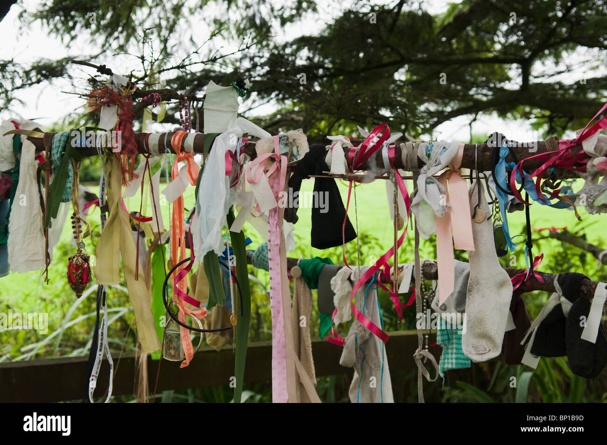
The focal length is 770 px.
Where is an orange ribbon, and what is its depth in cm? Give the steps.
Location: (181, 242)
Edge pixels: (179, 130), (185, 365)
Size in the image = sqrt((185 - 179)**2 + (365 - 130)**2) = 235 px
True size ~ 46.6 cm
Depth = focal length * true size / size in the image = 770 * 46.6 / 235 = 152.7 cm
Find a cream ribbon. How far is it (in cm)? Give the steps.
Location: (123, 248)
Edge pixels: (103, 160), (145, 351)
Size in the image = sqrt((145 - 103)**2 + (351 - 160)**2) = 196 px
True size ~ 38.1 cm
Depth = focal length * true size / size in the image = 770 * 38.1 / 196 = 149.7 cm
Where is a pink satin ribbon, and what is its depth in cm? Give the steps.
Location: (275, 267)
Edge pixels: (273, 137), (280, 402)
Size in the image = sqrt((280 - 273)**2 + (402 - 137)**2) = 265 px
True size ~ 47.5 cm
Depth = focal length * true size / size in the image = 770 * 47.5 / 265 = 138.0 cm
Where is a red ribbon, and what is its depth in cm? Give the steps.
Location: (384, 260)
Edge pixels: (370, 331), (378, 125)
Size in the image = sqrt((378 - 370)**2 + (331 - 125)**2) = 206 px
True size ~ 37.6 cm
Depth = focal length * true size / size in the image = 770 * 37.6 / 206 = 140.5 cm
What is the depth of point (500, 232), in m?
1.375
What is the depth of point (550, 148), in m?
1.293
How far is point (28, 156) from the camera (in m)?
1.518
